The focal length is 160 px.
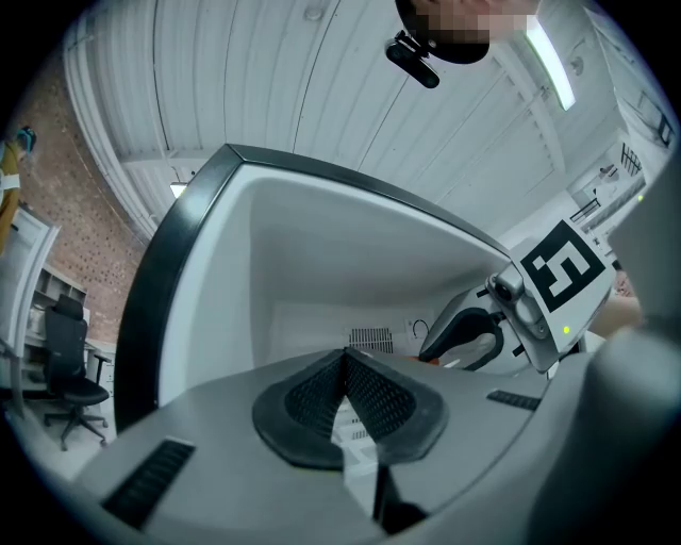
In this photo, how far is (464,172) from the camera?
1554 millimetres

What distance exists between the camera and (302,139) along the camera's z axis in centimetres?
129.3

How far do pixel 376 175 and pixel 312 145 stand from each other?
30.92 inches

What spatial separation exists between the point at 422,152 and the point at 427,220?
1997 millimetres

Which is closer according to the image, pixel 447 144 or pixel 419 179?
pixel 447 144

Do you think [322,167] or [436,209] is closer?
[322,167]

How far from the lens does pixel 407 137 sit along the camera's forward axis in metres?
1.279

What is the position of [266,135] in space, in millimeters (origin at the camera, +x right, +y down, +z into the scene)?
(-732, -1335, 1202)

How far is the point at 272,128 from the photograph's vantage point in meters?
1.147

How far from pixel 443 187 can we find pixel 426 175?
0.364m

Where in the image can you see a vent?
(371, 339)

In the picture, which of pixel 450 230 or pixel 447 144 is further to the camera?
pixel 447 144

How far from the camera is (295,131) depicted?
3.964 ft

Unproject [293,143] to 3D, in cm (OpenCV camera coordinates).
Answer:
(-48.4, -129.1, 131.4)

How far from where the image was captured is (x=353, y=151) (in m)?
1.435

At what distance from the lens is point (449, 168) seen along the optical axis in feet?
5.057

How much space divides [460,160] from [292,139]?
74.72 inches

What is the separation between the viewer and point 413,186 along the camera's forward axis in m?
1.825
